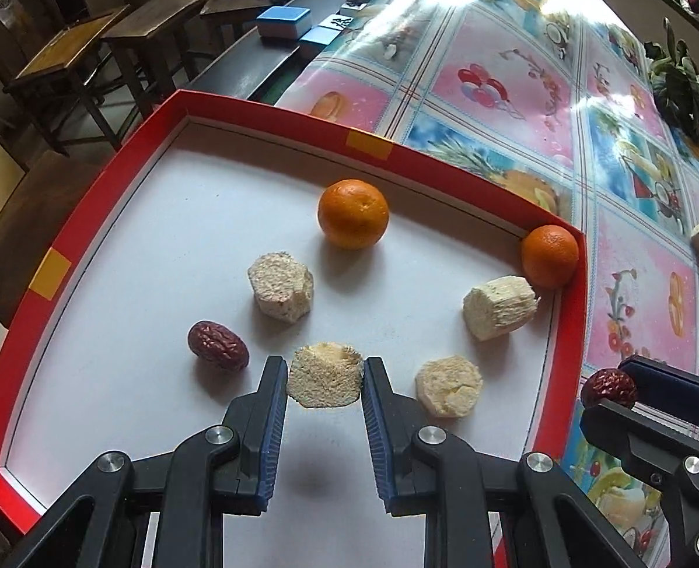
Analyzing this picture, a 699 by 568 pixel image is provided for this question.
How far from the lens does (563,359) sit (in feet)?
0.516

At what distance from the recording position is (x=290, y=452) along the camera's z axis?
5.58 inches

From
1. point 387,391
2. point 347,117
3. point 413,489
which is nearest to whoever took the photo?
point 413,489

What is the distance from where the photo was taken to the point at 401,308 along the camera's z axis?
17.2 centimetres

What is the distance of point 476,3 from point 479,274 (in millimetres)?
271

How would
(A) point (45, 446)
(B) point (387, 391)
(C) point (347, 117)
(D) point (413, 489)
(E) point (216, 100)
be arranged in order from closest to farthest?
(D) point (413, 489) → (B) point (387, 391) → (A) point (45, 446) → (E) point (216, 100) → (C) point (347, 117)

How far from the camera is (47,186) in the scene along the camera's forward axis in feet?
1.764

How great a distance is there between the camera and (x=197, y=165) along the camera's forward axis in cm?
19.2

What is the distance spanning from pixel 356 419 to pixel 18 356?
17.8 centimetres

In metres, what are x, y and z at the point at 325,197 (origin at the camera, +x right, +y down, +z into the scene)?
(-0.010, -0.039, 0.160)

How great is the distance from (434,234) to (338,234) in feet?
0.194

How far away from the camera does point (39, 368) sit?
13.9cm

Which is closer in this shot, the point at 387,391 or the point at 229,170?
the point at 387,391

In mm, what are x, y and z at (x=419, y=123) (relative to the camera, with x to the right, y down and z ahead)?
(50, -109, 226)

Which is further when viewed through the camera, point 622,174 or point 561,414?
point 622,174

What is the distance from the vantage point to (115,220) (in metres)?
0.175

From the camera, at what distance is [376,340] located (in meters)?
0.164

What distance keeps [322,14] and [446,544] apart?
37.8cm

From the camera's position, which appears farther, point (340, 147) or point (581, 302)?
point (340, 147)

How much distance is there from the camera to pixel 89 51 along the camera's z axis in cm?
75.6

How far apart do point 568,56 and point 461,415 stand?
1.222 feet

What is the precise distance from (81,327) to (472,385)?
19.5 cm

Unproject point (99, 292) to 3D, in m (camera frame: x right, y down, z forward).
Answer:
(-0.133, 0.005, 0.159)
